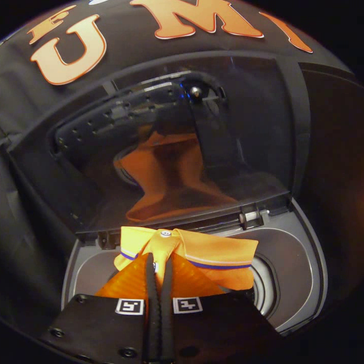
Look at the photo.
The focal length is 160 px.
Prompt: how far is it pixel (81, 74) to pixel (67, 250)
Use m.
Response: 0.898

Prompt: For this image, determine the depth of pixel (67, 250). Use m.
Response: 0.602

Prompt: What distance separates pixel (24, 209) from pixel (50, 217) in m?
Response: 0.151

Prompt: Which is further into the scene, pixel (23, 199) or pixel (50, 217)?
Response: pixel (50, 217)

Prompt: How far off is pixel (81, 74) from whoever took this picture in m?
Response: 0.337

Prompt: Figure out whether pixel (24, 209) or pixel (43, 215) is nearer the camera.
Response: pixel (24, 209)

